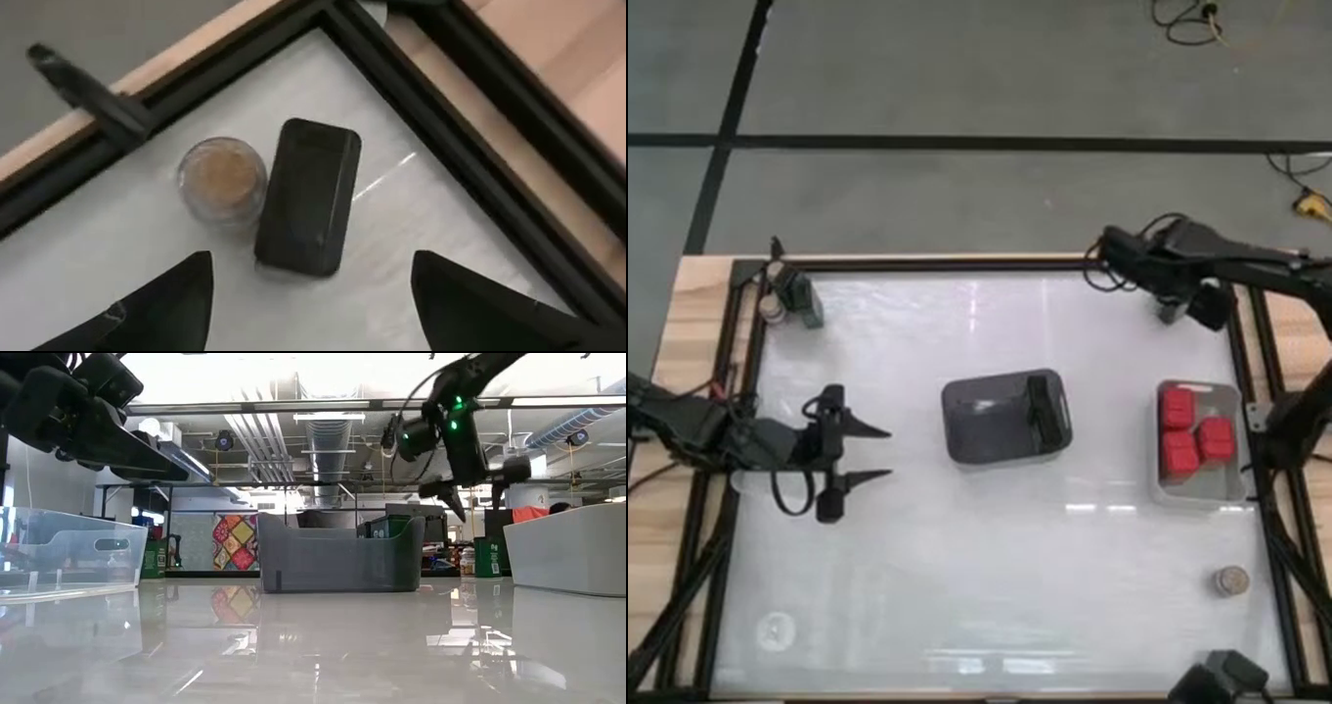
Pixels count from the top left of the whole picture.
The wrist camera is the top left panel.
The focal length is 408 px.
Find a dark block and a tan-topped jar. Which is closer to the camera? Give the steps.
Dark block: pixel (309, 196), depth ~ 15.4 cm
Tan-topped jar: pixel (219, 178), depth ~ 17.7 cm
Comparison: 15.4 < 17.7
Answer: dark block
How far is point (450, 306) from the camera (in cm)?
8.7
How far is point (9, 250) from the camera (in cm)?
22.5
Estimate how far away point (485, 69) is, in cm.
24.0
